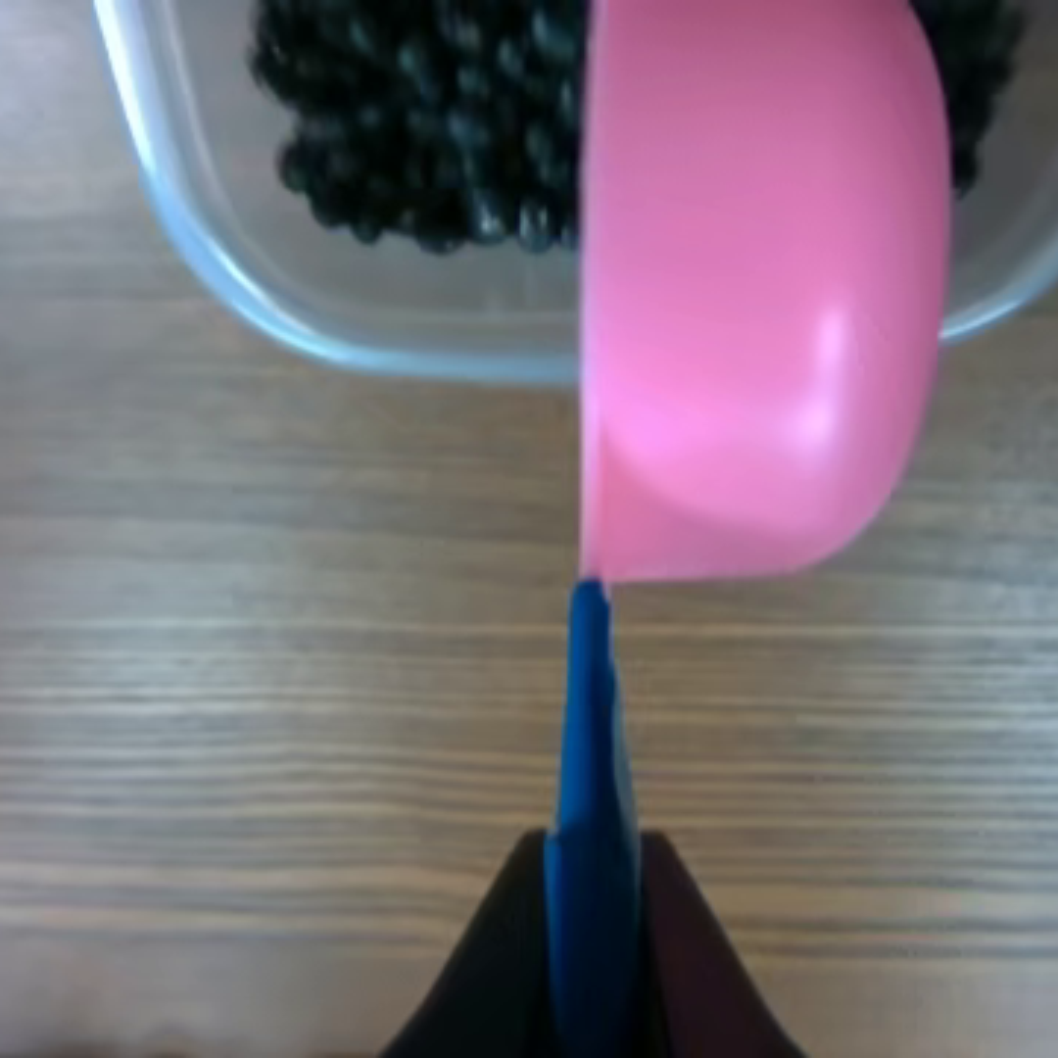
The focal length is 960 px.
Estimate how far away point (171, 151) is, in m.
0.154
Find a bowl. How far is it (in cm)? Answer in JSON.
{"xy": [389, 310], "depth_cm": 17.0}
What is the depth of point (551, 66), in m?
0.162
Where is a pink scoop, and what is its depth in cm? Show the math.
Position in the image: (768, 119)
Edges: (583, 290), (944, 290)
Size in pixels = 944 - 583 = 361 px
Actual size ≈ 3.8 cm
Distance from the camera = focal length · actual size / size in pixels = 960 · 3.8 / 361 = 10.1 cm
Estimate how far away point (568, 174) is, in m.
0.171
